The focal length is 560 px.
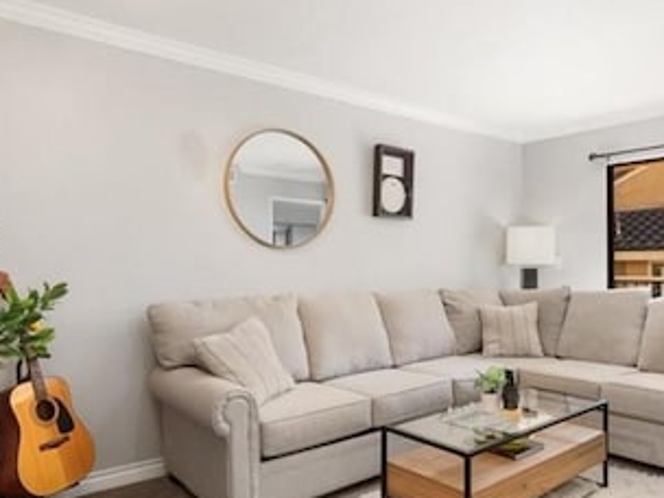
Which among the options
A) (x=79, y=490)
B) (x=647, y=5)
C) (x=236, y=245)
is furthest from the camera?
(x=236, y=245)

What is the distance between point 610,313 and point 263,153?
97.5 inches

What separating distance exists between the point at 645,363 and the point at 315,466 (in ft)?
6.67

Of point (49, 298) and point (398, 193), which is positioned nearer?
point (49, 298)

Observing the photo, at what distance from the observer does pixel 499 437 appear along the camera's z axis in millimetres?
2125

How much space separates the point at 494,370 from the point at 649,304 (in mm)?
1519

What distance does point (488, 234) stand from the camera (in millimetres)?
4817

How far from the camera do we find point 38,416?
8.76ft

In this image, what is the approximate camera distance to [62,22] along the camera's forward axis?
3055mm

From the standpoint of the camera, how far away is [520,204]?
16.5 feet

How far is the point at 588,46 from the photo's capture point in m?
2.97

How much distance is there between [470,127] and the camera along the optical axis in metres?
4.67

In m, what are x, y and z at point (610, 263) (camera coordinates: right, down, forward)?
(2.35, 0.12, 4.36)

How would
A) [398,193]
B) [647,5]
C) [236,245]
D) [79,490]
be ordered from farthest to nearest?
[398,193], [236,245], [79,490], [647,5]

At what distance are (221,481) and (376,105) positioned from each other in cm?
271

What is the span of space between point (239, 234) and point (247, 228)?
7 cm

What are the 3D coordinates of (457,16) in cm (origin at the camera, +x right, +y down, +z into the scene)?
(64, -115, 274)

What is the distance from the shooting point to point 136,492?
2.97 metres

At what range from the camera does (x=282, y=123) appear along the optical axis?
372cm

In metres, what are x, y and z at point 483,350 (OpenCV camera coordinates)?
(1.11, 0.73, 3.90)

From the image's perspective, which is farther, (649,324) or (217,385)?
(649,324)

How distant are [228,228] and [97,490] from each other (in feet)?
4.91

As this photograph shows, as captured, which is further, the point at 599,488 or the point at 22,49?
the point at 22,49
